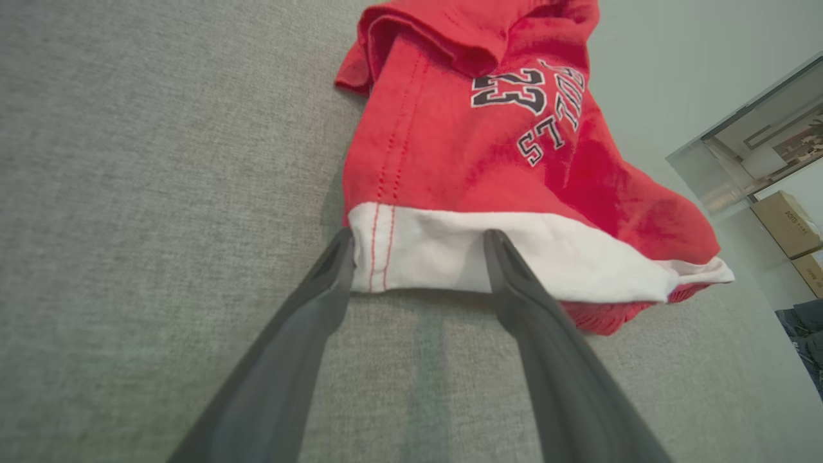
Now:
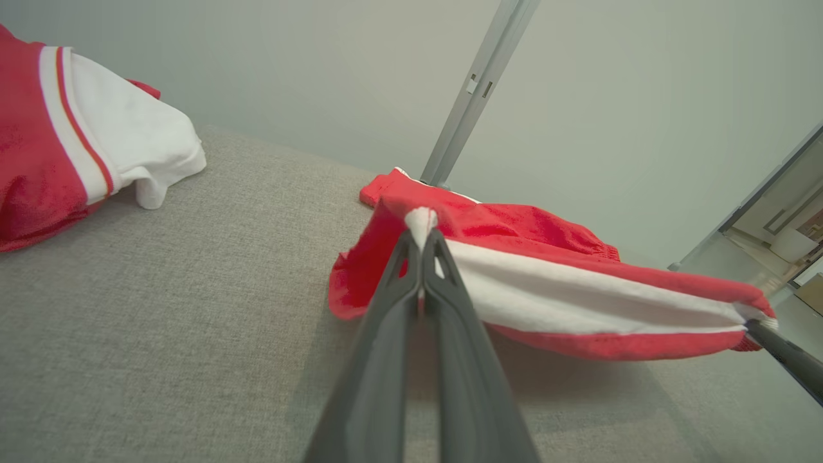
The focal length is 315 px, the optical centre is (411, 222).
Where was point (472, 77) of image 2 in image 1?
out of view
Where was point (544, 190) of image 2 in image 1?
hidden
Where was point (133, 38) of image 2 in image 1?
out of view
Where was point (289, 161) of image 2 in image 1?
out of view
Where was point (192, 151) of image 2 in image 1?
out of view
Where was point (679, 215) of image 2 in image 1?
[681, 105]
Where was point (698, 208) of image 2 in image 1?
[704, 99]
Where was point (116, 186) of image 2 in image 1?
out of view
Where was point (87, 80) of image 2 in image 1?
out of view
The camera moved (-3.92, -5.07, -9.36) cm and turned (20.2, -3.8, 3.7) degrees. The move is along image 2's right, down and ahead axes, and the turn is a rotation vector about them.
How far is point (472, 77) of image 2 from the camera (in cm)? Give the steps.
In image 1: out of view, so can't triangulate
Depth ≈ 65.7 cm
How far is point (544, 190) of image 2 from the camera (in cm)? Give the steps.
In image 1: hidden, so can't triangulate
Depth ≈ 85.6 cm
